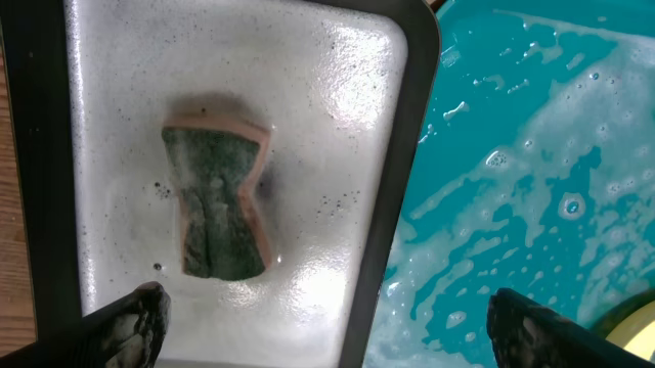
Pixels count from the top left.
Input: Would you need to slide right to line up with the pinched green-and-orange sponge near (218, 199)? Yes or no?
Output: No
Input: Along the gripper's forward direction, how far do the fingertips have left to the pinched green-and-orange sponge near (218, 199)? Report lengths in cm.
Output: About 8.4 centimeters
